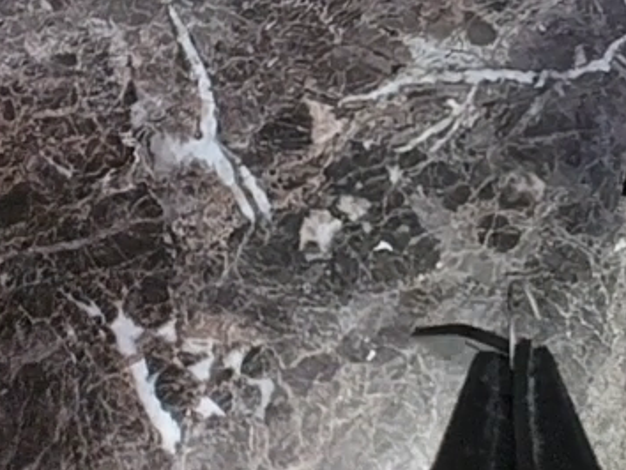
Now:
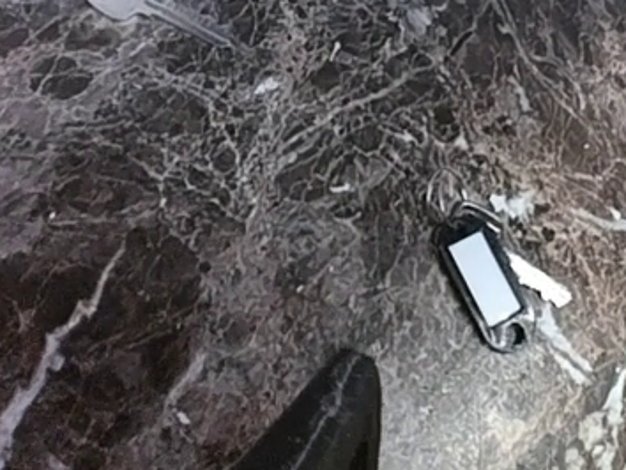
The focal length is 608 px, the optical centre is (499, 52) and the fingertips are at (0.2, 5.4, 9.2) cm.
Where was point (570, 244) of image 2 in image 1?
out of view
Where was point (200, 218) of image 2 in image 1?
[588, 345]
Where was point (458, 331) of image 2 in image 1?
out of view
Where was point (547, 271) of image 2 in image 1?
out of view
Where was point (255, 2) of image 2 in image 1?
[610, 175]
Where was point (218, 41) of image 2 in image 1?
[593, 207]
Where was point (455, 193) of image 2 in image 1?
out of view
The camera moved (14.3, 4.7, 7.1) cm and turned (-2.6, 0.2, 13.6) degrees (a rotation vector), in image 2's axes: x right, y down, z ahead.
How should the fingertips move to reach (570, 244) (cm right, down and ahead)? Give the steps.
Match in image 1: out of view, so can't triangulate
Depth by eye ≈ 21.5 cm
Right of the camera ≈ 2.6 cm
Down from the camera ≈ 7.1 cm
From the fingertips = (right, down, depth) − fingertips = (2.6, 7.1, 21.5) − (0.2, 5.4, 9.2) = (2.4, 1.7, 12.3) cm
Between the fingers? no
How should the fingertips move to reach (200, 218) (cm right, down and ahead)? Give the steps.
Match in image 1: (588, 345)
Lens distortion: too large to triangulate
Depth by eye ≈ 15.2 cm
Right of the camera ≈ -8.4 cm
Down from the camera ≈ 4.6 cm
From the fingertips = (right, down, depth) − fingertips = (-8.4, 4.6, 15.2) − (0.2, 5.4, 9.2) = (-8.6, -0.8, 6.0) cm
Between the fingers? no
